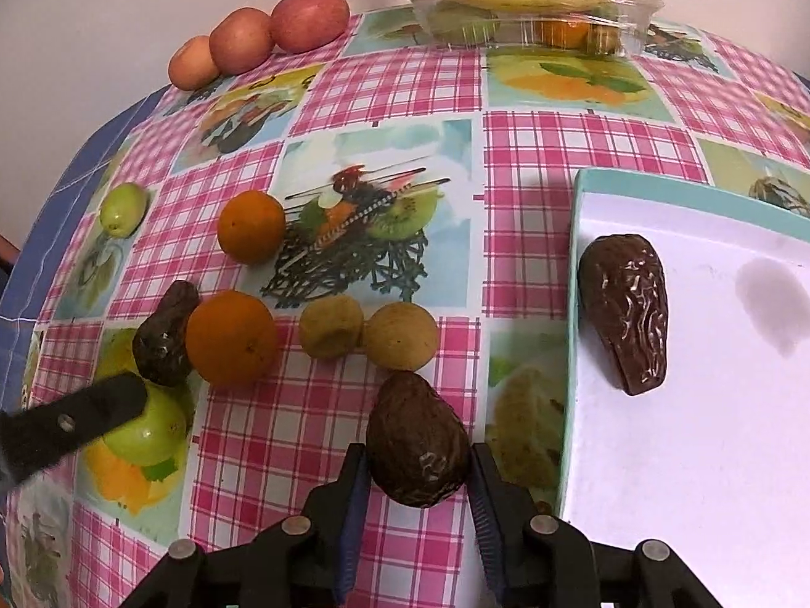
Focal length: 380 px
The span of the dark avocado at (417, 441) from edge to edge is 37 millimetres.
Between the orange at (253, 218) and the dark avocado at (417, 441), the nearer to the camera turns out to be the dark avocado.
